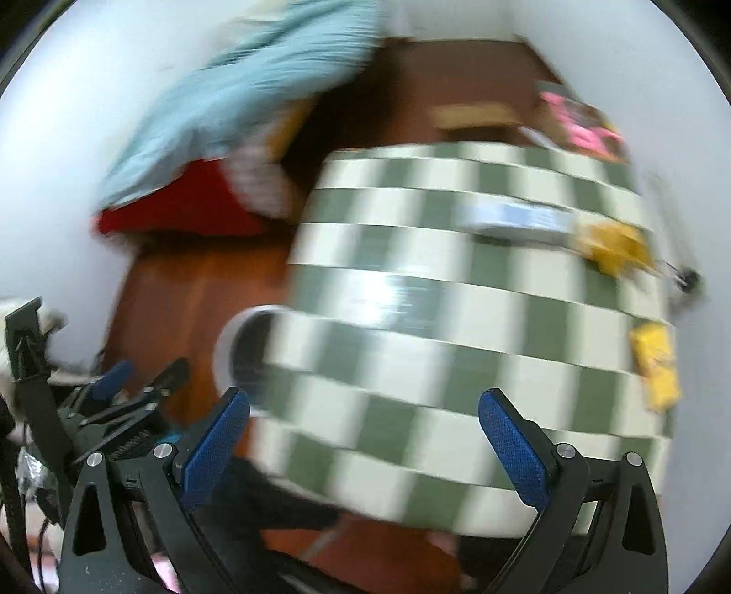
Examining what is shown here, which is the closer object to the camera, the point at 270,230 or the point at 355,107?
the point at 270,230

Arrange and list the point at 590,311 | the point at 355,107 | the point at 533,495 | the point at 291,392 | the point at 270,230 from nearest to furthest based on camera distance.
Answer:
the point at 533,495 → the point at 590,311 → the point at 291,392 → the point at 270,230 → the point at 355,107

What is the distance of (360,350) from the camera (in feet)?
1.135

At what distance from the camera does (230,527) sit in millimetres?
300

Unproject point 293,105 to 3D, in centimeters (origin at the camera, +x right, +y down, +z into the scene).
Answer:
(-22.3, -65.7, 71.2)

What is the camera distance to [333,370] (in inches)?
13.74

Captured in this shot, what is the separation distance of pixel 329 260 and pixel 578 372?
36.3cm

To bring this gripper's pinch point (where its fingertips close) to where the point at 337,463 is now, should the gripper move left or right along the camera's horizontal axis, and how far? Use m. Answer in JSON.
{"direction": "left", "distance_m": 0.032}

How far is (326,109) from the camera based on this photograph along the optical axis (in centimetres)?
135.4

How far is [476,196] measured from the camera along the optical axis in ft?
1.197

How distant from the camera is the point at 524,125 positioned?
904 millimetres

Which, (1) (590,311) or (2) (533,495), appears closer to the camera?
(2) (533,495)

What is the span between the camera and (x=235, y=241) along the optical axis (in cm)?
117.4

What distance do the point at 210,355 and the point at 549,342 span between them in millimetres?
1108

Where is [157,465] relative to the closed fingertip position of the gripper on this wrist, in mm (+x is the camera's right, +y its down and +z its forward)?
(-61, 8, -73)

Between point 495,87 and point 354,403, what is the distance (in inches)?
66.49

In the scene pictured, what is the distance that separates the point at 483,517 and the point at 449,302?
25.9cm

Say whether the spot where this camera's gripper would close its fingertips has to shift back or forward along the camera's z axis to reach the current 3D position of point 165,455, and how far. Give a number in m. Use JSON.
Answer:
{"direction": "back", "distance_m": 0.068}

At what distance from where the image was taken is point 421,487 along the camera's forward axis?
0.266 meters

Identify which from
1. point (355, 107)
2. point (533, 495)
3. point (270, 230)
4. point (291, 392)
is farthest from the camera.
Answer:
point (355, 107)

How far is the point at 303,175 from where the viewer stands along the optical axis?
116.9 cm

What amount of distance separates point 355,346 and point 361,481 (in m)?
0.167

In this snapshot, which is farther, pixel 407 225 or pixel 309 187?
pixel 309 187

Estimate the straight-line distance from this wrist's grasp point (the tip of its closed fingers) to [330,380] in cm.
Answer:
22.5

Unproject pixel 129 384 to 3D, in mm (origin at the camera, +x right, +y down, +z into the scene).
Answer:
(-1338, 420, 1172)

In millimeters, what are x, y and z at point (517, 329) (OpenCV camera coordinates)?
(177, 21, 290)

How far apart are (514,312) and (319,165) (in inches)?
45.31
